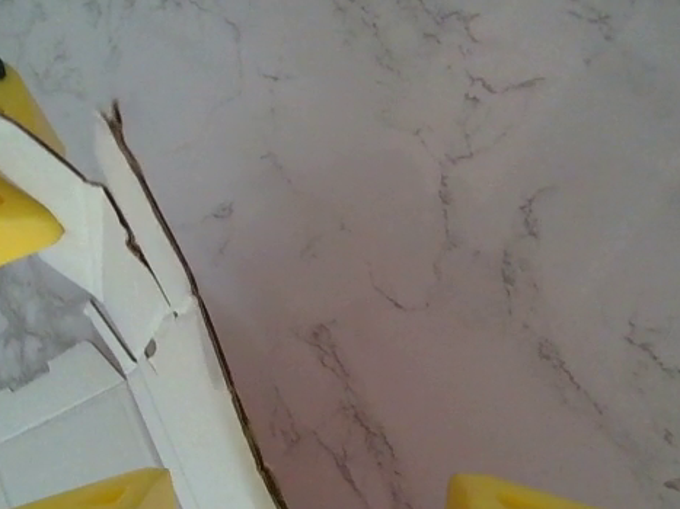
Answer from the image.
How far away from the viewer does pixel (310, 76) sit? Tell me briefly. Roughly 275 mm from the viewpoint.
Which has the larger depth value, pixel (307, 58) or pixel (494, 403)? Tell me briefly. It's pixel (307, 58).
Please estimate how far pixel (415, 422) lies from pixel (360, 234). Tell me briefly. Estimated: 82 mm.
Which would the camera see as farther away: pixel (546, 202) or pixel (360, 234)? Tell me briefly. My answer is pixel (360, 234).
